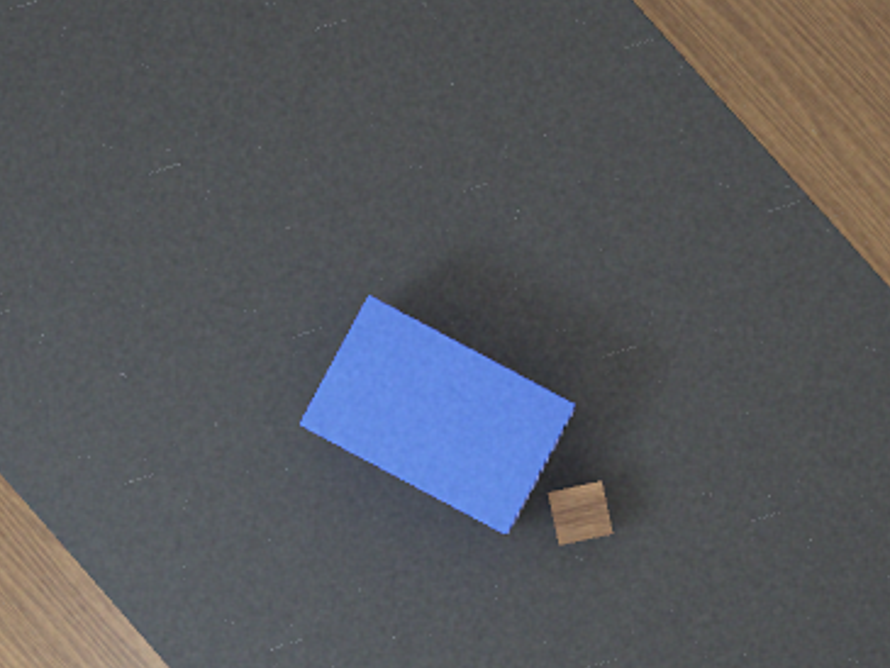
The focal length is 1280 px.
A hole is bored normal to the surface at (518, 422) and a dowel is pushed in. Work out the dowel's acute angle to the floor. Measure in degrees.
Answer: 90
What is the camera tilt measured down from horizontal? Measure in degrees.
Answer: 81
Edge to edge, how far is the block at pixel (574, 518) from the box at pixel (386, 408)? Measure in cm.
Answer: 1.1
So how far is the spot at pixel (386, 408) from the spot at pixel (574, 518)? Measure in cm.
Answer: 15.1
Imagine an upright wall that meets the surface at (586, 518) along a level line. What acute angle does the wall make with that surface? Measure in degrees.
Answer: 90
